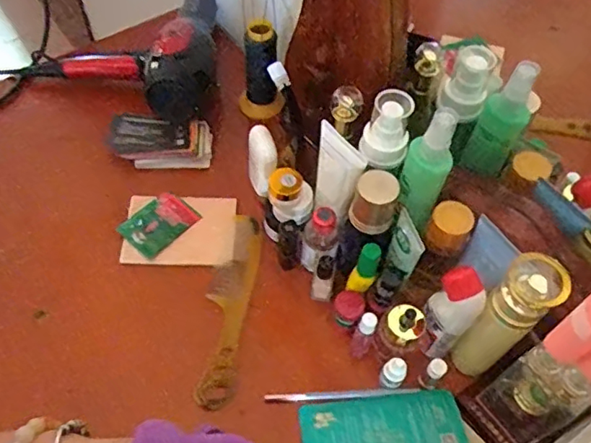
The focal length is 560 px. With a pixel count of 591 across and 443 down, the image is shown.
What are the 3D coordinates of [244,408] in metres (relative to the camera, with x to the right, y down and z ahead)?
(-0.048, 0.176, 0.530)

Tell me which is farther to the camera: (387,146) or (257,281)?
(257,281)

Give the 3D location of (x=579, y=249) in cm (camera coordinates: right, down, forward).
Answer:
(24.8, 2.5, 50.2)

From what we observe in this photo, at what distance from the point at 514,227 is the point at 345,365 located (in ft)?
0.681

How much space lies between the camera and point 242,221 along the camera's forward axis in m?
0.626

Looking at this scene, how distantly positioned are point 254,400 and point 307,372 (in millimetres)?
59

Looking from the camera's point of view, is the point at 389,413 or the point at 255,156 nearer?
the point at 389,413

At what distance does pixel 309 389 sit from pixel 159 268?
20.8 cm

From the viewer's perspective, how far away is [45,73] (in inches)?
28.76

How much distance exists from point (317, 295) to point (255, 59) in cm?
31.1

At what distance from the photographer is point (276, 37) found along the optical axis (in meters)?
0.658

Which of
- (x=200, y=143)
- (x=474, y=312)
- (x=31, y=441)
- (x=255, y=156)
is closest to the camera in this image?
(x=31, y=441)

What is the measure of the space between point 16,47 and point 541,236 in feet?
6.437

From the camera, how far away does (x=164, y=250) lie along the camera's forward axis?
0.612 m

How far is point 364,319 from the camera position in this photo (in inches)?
20.48

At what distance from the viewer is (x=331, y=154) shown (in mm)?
538

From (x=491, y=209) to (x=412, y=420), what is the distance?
207 millimetres

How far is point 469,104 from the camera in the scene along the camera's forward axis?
1.767 feet

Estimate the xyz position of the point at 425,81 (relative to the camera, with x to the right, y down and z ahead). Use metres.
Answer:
(0.135, -0.146, 0.593)

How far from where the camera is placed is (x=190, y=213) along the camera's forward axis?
2.096 feet

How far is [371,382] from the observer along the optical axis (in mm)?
553

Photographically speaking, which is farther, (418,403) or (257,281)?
(257,281)

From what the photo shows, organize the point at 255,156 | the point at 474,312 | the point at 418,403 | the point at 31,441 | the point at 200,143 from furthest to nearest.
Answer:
1. the point at 200,143
2. the point at 255,156
3. the point at 418,403
4. the point at 474,312
5. the point at 31,441
